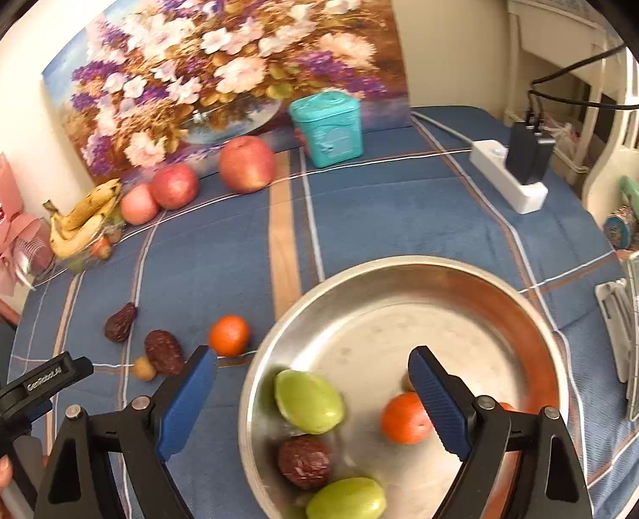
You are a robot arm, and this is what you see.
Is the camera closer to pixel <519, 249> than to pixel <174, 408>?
No.
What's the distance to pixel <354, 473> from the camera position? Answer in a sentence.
The camera is 13.6 centimetres from pixel <354, 473>.
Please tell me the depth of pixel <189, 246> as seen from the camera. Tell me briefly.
Somewhere near 29.4 centimetres.
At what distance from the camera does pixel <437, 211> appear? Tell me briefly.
About 24.9 centimetres.
